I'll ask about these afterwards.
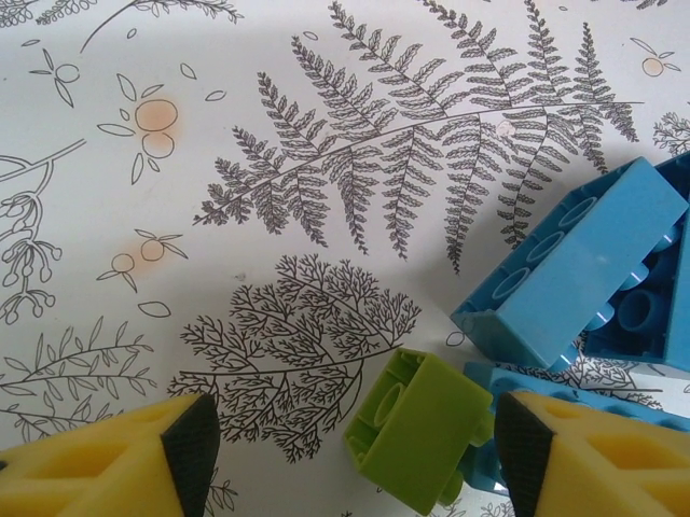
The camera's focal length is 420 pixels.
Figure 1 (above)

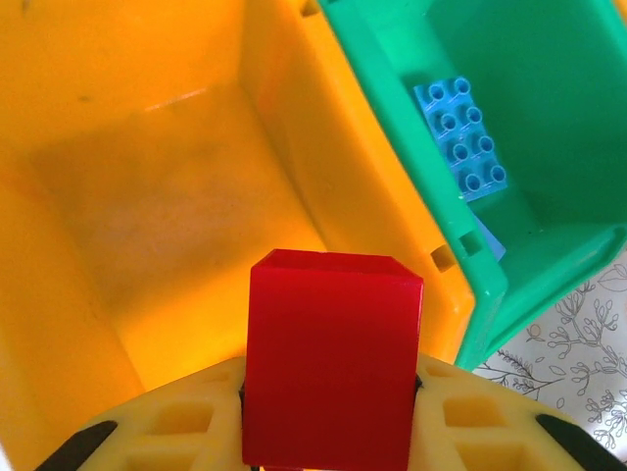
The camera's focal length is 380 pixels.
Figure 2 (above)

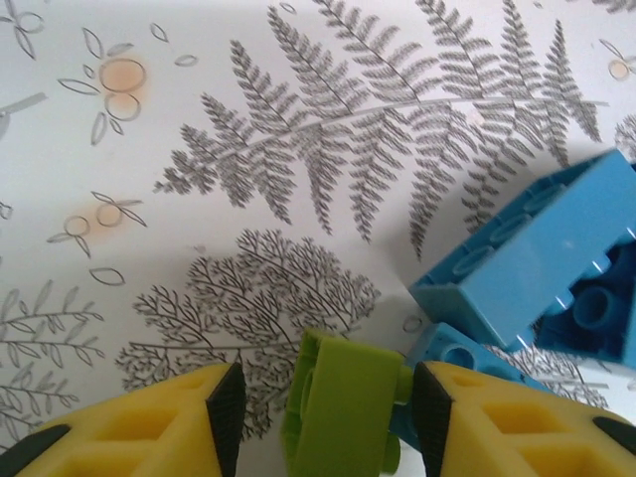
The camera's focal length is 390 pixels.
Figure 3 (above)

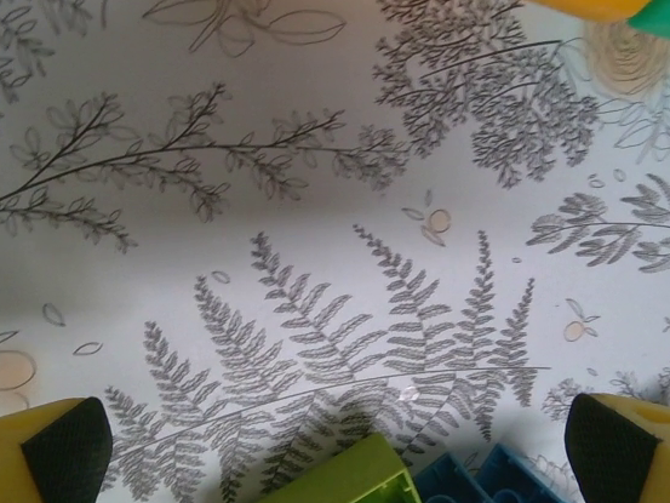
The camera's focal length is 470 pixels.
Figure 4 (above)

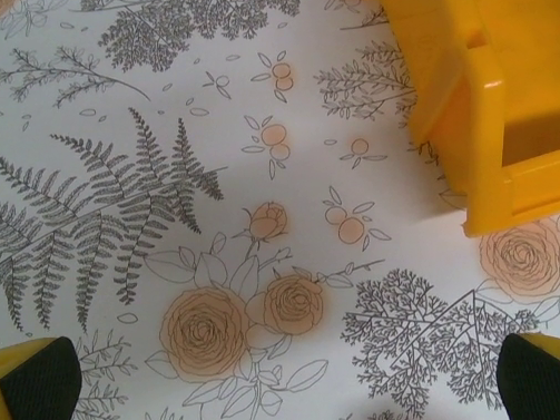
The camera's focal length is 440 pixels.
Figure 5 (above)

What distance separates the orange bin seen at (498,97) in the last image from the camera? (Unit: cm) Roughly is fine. 14 centimeters.
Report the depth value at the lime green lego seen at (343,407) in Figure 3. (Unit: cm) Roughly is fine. 8 centimeters.
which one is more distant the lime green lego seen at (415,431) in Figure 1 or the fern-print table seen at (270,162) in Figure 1 The fern-print table.
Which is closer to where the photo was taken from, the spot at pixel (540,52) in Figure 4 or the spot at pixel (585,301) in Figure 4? The spot at pixel (540,52) in Figure 4.
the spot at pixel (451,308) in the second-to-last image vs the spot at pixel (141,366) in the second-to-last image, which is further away The spot at pixel (451,308) in the second-to-last image.
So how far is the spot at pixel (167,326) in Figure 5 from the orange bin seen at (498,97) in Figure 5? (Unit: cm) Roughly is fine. 16 centimeters.
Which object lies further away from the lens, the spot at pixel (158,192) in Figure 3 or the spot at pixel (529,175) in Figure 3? The spot at pixel (529,175) in Figure 3.
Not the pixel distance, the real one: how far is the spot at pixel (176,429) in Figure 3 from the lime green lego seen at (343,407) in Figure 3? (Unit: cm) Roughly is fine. 4 centimeters.
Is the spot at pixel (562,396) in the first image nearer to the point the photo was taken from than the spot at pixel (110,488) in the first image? No.
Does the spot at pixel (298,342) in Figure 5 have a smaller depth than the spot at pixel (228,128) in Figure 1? No.
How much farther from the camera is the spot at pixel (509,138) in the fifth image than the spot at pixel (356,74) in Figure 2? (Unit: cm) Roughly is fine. 9 centimeters.
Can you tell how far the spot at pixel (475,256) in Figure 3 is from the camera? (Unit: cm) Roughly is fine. 11 centimeters.
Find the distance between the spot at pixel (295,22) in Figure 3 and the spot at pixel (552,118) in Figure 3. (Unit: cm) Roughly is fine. 10 centimeters.
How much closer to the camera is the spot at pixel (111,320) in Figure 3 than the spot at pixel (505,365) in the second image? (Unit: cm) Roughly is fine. 10 centimeters.
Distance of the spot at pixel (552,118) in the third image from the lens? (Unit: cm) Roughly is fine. 14 centimeters.
